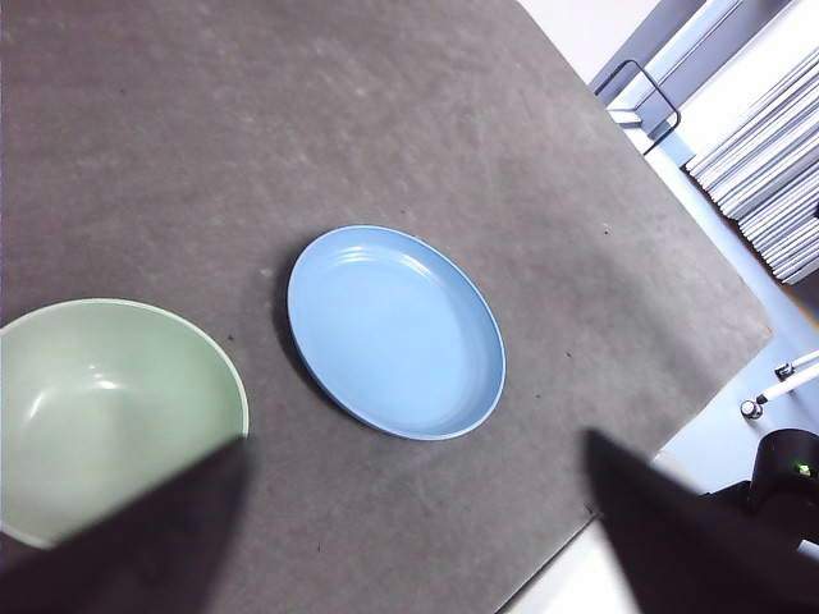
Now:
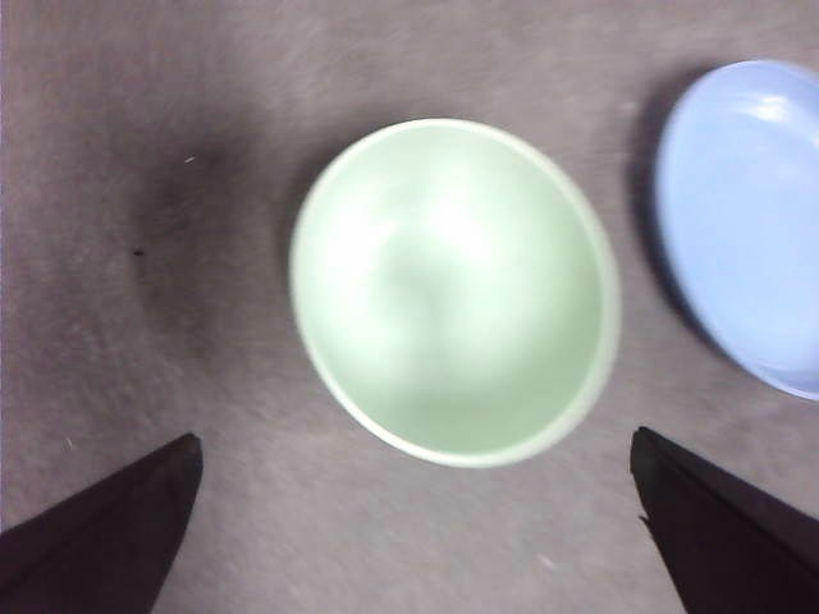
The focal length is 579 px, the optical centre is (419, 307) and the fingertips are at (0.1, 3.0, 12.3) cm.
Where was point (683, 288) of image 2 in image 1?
[325, 389]
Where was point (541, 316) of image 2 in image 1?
[207, 433]
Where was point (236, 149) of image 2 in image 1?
out of view
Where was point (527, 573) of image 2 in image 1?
out of view
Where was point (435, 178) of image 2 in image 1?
[96, 345]
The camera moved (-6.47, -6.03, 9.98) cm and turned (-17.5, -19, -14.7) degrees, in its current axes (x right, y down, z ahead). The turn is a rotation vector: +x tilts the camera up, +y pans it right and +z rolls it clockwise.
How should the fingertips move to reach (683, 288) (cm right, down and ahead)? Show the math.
Match in image 1: (325, 389)
Lens distortion: small
With the camera's turn undone = (325, 389) rotated by (17.5, 19, 14.7) degrees = (523, 209)
Shift in x = 523 - 683 = -160 px
Pixels from centre = 523 - 419 = 104 px
Depth = (focal length × move right - pixels from centre × move ahead) / shift = (579 × (-6.47) - 104 × 9.98) / (-160) = (-3746.13 - 1037.92) / (-160) = -4784.05 / (-160) = 29.9 cm
Right of the camera = (x - centre x) × depth / focal length = (683 - 419) × 29.9 / 579 = 13.6 cm
Down from the camera = (y - centre y) × depth / focal length = (288 - 307) × 29.9 / 579 = -1.0 cm
From the fingertips = (right, down, depth) - fingertips = (13.6, -1.0, 29.9) - (0.1, 3.0, 12.3) = (13.5, -4.0, 17.6) cm
Between the fingers? no
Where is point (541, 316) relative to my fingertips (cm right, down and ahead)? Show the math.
Match in image 1: (207, 433)
Lens distortion: small
With the camera's turn undone = (207, 433) rotated by (17.5, 19, 14.7) degrees = (407, 222)
Shift in x = 407 - 541 = -134 px
Pixels from centre = 407 - 419 = -12 px
Depth = (focal length × move right - pixels from centre × move ahead) / shift = (579 × (-6.47) - (-12) × 9.98) / (-134) = (-3746.13 - (-119.76)) / (-134) = -3626.37 / (-134) = 27.1 cm
Right of the camera = (x - centre x) × depth / focal length = (541 - 419) × 27.1 / 579 = 5.7 cm
Down from the camera = (y - centre y) × depth / focal length = (316 - 307) × 27.1 / 579 = 0.4 cm
From the fingertips = (right, down, depth) - fingertips = (5.7, 0.4, 27.1) - (0.1, 3.0, 12.3) = (5.6, -2.6, 14.8) cm
Between the fingers? no
